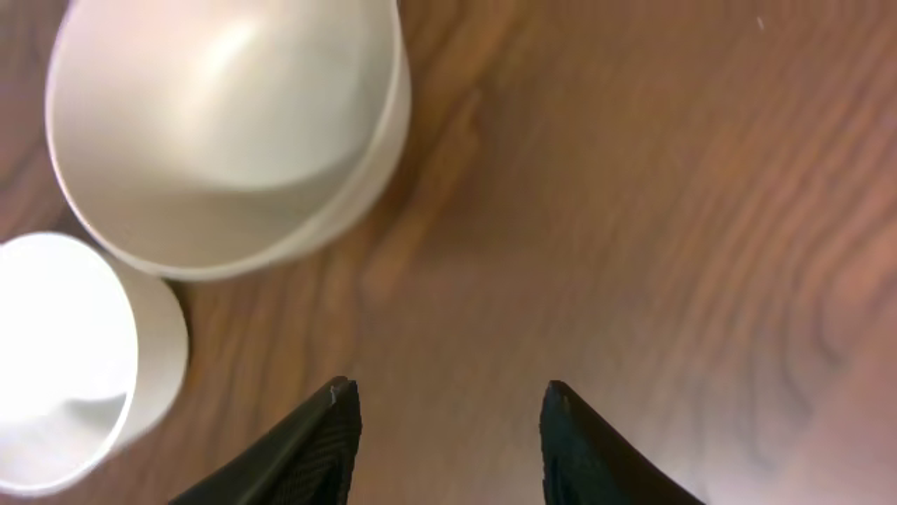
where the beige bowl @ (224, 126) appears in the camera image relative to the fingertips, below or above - above
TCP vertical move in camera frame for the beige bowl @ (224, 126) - up
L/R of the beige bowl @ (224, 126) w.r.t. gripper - left
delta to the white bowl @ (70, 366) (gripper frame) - 21.8 cm left, 9.9 cm down, 13.7 cm forward
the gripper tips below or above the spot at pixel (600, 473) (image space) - above
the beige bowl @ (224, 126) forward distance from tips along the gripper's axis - 18.8 cm
